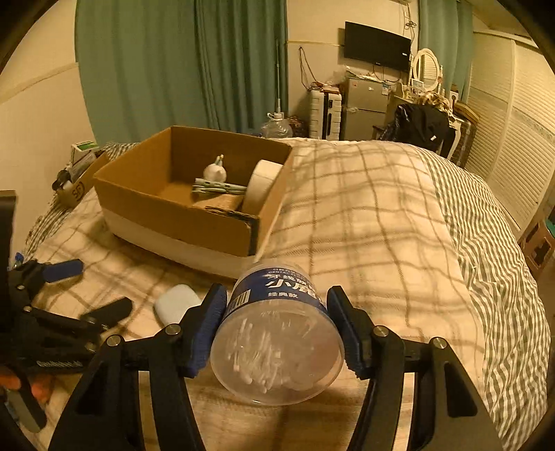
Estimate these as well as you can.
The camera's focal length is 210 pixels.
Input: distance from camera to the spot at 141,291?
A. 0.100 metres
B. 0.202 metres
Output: B
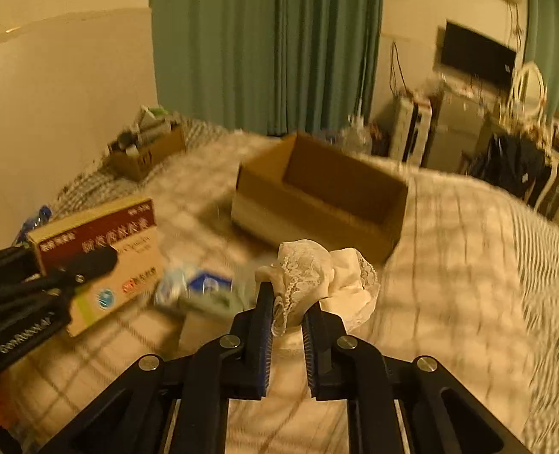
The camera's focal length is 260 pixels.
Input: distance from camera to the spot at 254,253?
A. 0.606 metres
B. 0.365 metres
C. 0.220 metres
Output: B
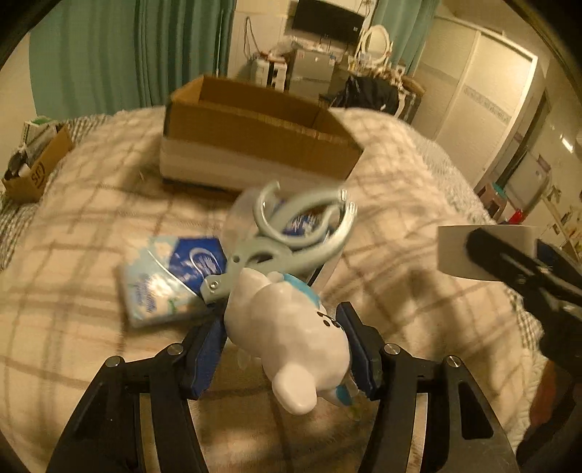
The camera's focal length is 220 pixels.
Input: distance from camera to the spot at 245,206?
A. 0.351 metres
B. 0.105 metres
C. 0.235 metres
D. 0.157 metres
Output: D
